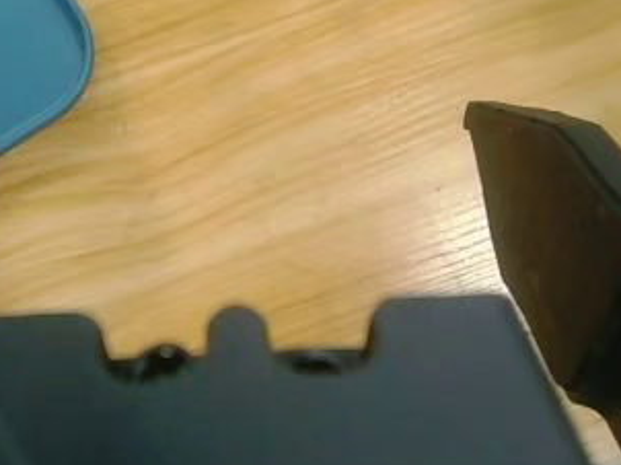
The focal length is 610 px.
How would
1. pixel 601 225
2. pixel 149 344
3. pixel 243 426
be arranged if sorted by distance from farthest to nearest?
1. pixel 149 344
2. pixel 601 225
3. pixel 243 426

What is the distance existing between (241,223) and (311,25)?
9.5 centimetres

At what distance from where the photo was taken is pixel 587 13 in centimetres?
29.0

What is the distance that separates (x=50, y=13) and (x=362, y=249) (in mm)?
174

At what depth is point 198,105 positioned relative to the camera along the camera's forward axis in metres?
0.264

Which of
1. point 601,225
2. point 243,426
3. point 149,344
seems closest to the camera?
point 243,426

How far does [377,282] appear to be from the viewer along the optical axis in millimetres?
272

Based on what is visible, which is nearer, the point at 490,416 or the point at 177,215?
the point at 490,416

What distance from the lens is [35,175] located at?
25.3cm

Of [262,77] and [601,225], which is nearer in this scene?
[601,225]

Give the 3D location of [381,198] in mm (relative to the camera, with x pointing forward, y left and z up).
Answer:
(274, -31, 15)

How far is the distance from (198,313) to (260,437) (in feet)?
0.715

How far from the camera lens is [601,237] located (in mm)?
86

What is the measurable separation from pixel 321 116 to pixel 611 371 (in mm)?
198

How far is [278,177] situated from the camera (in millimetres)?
268

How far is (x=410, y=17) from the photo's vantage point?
0.916 ft

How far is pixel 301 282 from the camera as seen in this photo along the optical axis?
267mm

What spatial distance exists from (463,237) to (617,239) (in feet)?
0.644

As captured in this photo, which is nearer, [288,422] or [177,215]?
[288,422]

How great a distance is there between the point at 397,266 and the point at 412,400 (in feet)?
0.734

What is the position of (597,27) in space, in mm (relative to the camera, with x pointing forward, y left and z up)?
(291, -129, 93)

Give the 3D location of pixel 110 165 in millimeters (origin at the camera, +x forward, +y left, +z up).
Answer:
(257, 88, 29)

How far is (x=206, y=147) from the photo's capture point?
26.4 cm
